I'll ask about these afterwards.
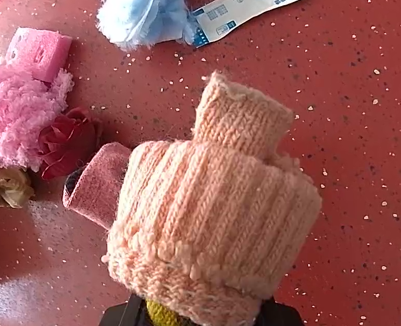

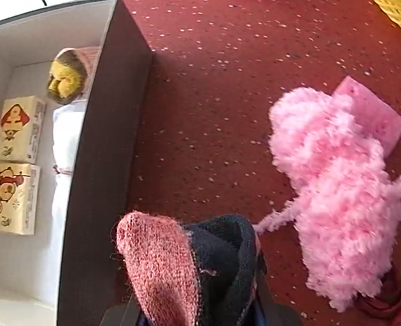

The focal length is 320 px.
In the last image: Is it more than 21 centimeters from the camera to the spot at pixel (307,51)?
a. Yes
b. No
a
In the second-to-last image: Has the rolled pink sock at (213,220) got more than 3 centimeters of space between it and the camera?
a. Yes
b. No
a
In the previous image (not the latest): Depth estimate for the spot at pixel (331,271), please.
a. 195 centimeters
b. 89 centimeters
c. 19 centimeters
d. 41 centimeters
c
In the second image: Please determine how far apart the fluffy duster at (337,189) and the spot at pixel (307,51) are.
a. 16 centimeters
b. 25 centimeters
a
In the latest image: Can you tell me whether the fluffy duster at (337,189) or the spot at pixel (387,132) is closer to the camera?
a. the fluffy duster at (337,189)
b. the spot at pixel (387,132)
a
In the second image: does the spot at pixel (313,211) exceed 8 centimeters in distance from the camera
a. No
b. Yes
b
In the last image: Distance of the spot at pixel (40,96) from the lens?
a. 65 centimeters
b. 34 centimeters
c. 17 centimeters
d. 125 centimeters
b
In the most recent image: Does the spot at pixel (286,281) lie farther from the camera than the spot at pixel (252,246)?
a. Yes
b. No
a
